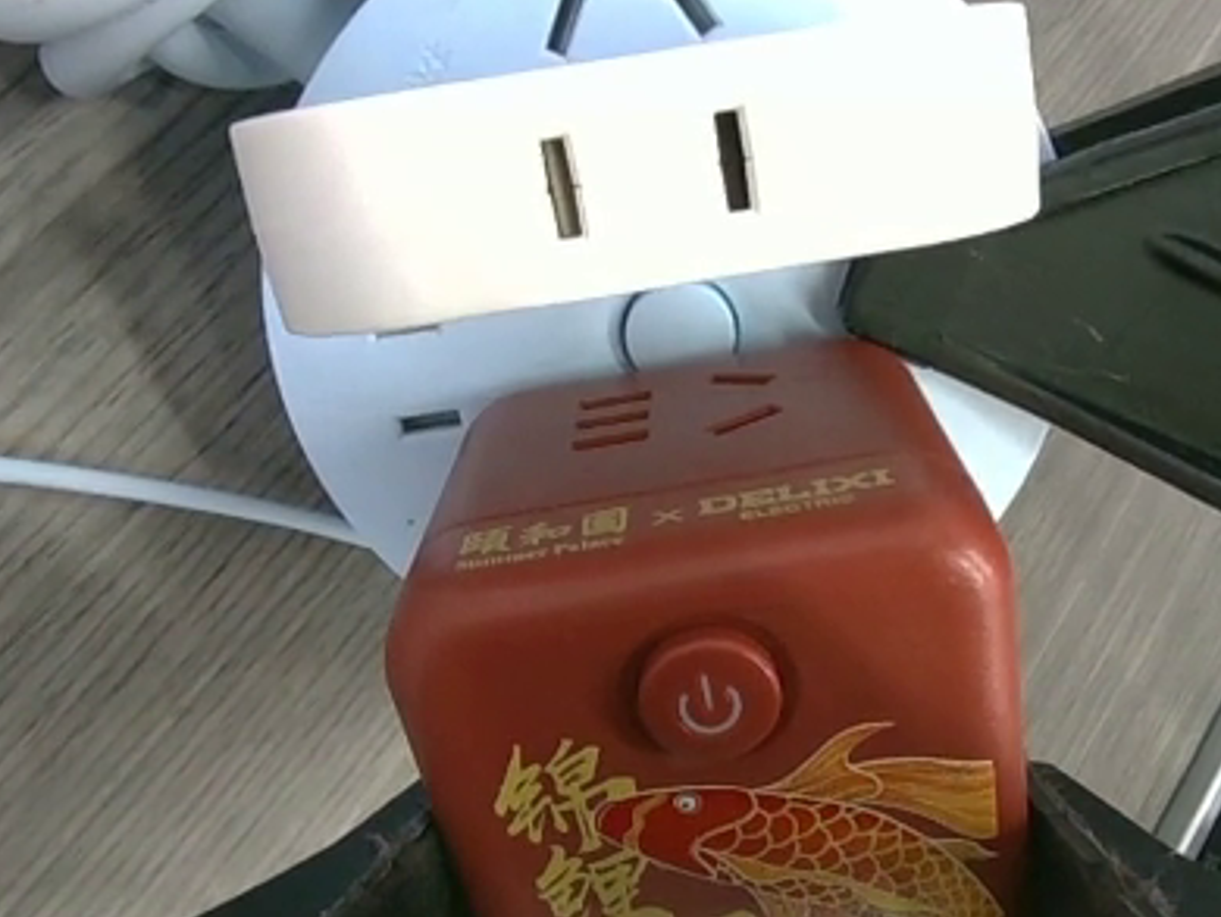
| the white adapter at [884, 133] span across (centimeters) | 1.9 |
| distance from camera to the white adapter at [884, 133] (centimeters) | 10.6 |
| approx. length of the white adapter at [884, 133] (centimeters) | 6.8 |
